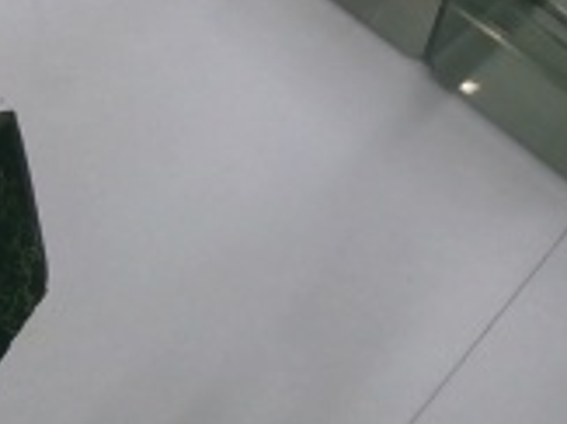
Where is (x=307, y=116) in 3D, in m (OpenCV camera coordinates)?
(0.007, -0.025, 0.199)

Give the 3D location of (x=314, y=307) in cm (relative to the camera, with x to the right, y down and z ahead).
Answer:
(0.8, 2.2, 17.6)

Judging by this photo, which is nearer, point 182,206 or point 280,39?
point 182,206

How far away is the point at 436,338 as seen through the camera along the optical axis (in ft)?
0.57

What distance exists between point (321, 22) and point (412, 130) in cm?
4.2

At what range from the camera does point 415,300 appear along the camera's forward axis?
0.582 feet

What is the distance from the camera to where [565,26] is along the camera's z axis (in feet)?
0.71

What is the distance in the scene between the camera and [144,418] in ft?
0.54

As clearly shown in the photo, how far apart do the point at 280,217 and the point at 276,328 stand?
0.03 m

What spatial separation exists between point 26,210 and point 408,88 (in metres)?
0.14

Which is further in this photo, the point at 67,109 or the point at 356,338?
the point at 67,109

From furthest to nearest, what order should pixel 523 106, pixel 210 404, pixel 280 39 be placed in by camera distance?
pixel 280 39, pixel 523 106, pixel 210 404

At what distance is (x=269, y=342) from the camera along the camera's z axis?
0.563ft

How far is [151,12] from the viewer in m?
0.21

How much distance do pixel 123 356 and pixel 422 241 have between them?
0.244ft

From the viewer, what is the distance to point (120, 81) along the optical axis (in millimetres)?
201

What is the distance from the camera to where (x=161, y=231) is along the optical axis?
183mm

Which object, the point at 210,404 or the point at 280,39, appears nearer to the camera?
the point at 210,404

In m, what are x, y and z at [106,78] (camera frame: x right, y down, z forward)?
(-0.045, -0.035, 0.202)

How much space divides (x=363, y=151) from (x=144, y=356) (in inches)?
2.92

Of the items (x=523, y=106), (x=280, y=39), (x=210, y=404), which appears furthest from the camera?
(x=280, y=39)

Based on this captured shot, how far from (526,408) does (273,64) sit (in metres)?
0.11

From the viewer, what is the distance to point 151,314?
0.17 meters
